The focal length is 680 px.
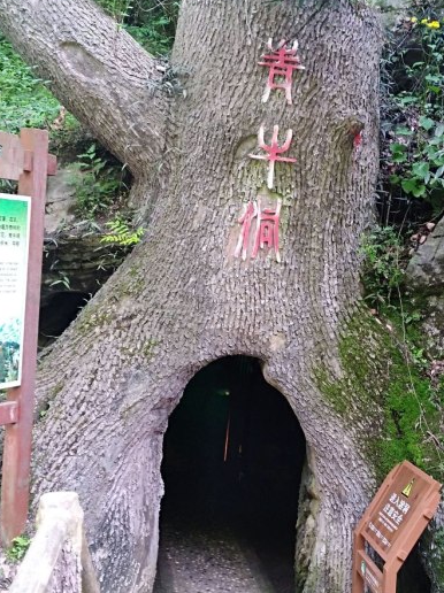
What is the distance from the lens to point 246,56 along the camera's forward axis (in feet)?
17.4

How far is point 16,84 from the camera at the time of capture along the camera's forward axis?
24.6 ft

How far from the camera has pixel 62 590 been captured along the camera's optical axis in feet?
7.27

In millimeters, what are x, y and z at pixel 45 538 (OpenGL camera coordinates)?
(-549, -756, -2135)

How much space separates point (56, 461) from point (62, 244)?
230 centimetres

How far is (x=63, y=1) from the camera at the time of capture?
582cm

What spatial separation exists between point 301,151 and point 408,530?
289cm

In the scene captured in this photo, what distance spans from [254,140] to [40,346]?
11.3 feet

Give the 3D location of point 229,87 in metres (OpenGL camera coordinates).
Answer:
(0.06, 1.64, -5.32)

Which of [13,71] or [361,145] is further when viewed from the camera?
[13,71]

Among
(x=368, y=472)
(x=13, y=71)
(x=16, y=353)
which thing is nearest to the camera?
(x=16, y=353)

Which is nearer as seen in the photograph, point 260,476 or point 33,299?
point 33,299

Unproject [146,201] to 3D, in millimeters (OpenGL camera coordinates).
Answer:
(-621, 789, -5676)

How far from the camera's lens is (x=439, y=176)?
4.85 metres

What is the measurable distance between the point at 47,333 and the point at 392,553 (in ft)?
15.0

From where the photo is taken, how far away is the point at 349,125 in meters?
5.32

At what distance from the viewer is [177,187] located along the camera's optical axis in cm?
539

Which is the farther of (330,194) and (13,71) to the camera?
(13,71)

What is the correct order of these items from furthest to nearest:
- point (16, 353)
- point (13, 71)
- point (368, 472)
point (13, 71) → point (368, 472) → point (16, 353)

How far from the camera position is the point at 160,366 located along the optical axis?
16.7 ft

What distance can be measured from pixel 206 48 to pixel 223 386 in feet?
17.3

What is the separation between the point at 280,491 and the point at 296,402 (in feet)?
12.2

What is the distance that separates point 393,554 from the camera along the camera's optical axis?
4.24m
